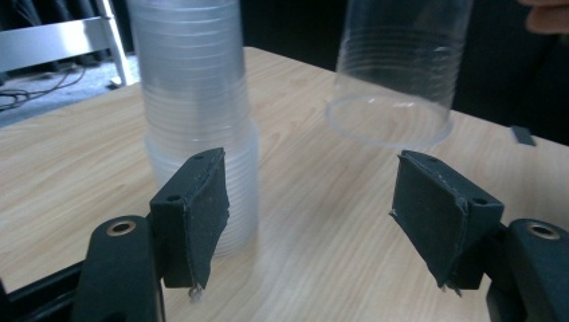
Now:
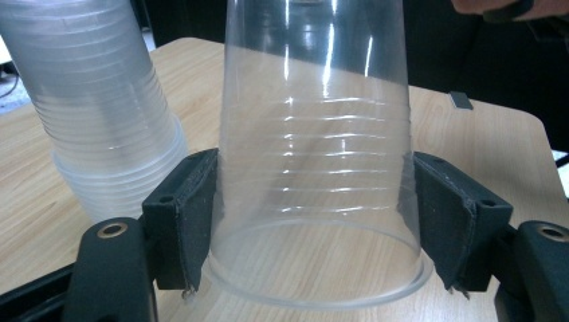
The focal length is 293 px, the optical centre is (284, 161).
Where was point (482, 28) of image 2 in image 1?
[548, 63]
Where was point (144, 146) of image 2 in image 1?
[225, 143]
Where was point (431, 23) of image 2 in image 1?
[489, 53]
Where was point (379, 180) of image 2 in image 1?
hidden
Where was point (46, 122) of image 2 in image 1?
[148, 111]
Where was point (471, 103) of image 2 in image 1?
[534, 140]
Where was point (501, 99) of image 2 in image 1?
[562, 140]
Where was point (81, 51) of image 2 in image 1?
[195, 52]
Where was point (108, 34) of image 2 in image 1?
[218, 39]
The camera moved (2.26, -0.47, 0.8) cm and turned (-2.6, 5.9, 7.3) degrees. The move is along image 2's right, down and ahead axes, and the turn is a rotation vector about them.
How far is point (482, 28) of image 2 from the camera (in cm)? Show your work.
Match in image 1: (548, 63)
Lens distortion: small
Without the rotation = (548, 63) rotated by (2.6, -5.9, -7.3) degrees = (488, 27)
Shift in x = 488 - 482 = 6 px, too small to triangulate
Depth ~ 87.8 cm
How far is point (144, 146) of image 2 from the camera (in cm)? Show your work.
Match in image 1: (225, 143)
Lens distortion: small
Without the rotation = (225, 143) rotated by (2.6, -5.9, -7.3) degrees = (190, 139)
Shift in x = 190 - 144 = 46 px
Pixels from centre = 190 - 284 = -94 px
Depth = (focal length * move right - pixels from centre * move ahead) / shift = (293 * 2.26 - (-94) * 0.8) / 46 = (662.18 - (-75.2)) / 46 = 737.38 / 46 = 16.0 cm
